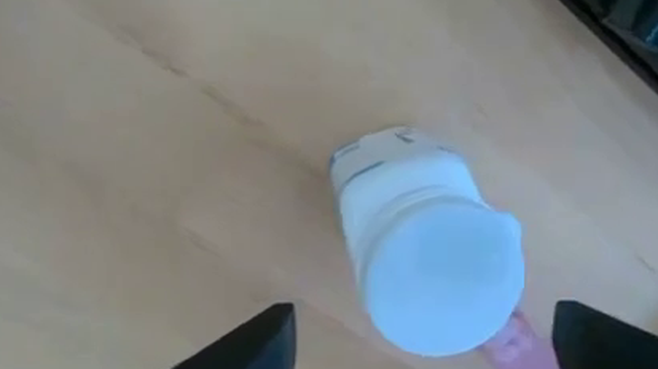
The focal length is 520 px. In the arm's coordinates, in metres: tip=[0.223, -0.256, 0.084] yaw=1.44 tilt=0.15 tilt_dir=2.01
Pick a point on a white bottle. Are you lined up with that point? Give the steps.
White bottle: at (432, 244)
Going straight down, the gripper lands at: (407, 303)
Gap right in the picture ~ 0.005 m
Gap up in the picture ~ 0.015 m
Picture right, in the arm's axes = (cos(yaw), sin(yaw)) = (cos(1.44), sin(1.44)) = (0.130, 0.991)
Picture up, in the arm's axes = (-sin(yaw), cos(yaw)) = (-0.991, 0.130)
Move = gap right * picture right + gap up * picture up = 0.005 * (0.130, 0.991) + 0.015 * (-0.991, 0.130) = (-0.014, 0.007) m
New position = tip + move = (0.223, -0.256) + (-0.014, 0.007) = (0.209, -0.249) m
Distance to move = sqrt((-0.014)**2 + 0.007**2) = 0.016 m
Lined up (within 0.02 m)? 0.016 < 0.02, so yes
